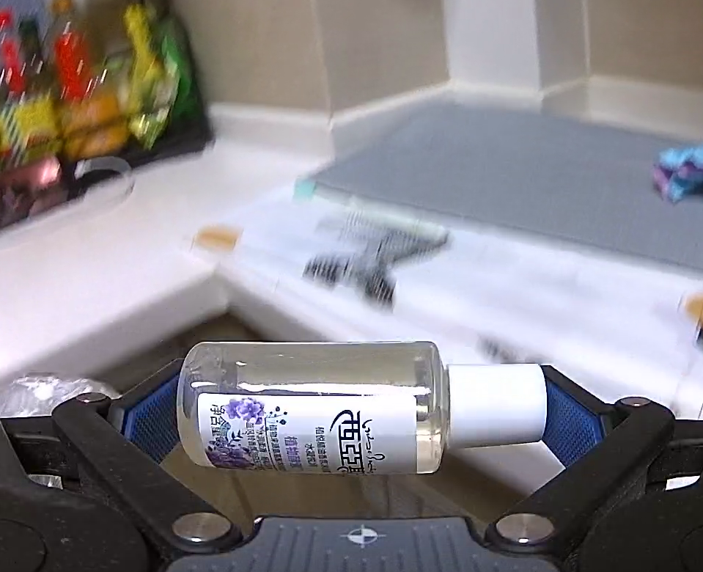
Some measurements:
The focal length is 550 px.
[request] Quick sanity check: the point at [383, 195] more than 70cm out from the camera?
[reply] nope
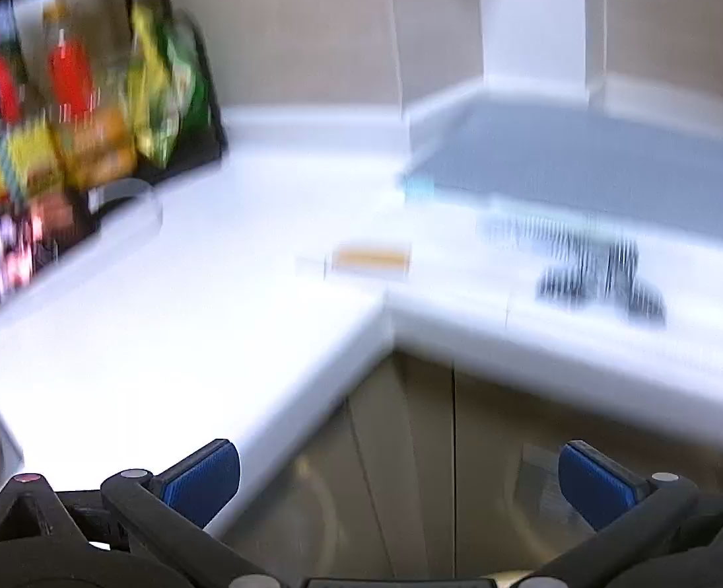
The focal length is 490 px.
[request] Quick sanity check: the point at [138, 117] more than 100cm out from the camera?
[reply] nope
